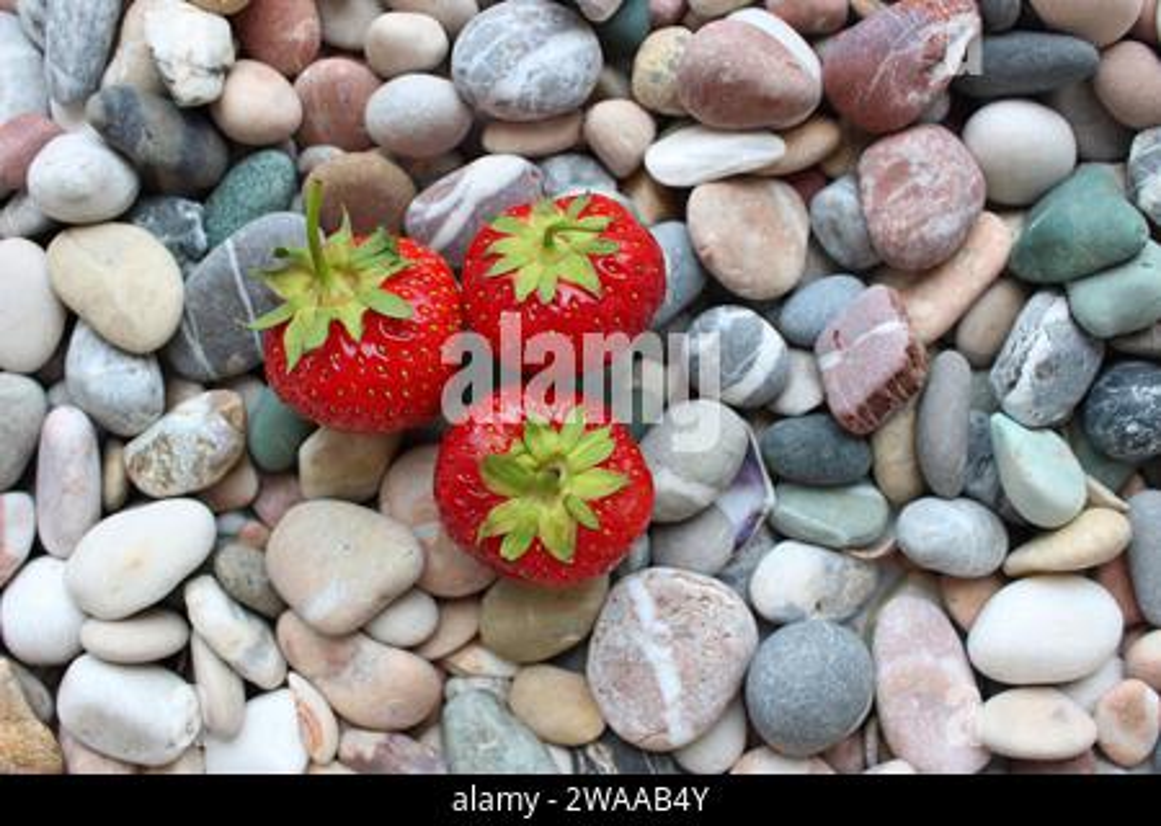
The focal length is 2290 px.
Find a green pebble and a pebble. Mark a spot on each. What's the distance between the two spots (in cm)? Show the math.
Green pebble: pixel (1079, 231), depth ~ 42.3 cm
Pebble: pixel (669, 656), depth ~ 42.4 cm
Gap in the image plane ~ 10.9 cm
Depth gap = 42.4 - 42.3 = 0.1 cm
Distance = sqrt(gap in the image plane**2 + depth gap**2) = sqrt(10.9**2 + 0.1**2) = 10.9 cm
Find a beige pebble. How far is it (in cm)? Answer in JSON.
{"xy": [1074, 545], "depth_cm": 42.3}
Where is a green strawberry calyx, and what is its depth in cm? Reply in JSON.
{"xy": [331, 282], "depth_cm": 40.0}
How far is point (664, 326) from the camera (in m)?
0.44
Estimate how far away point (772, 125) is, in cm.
43.3
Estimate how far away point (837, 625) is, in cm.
43.1
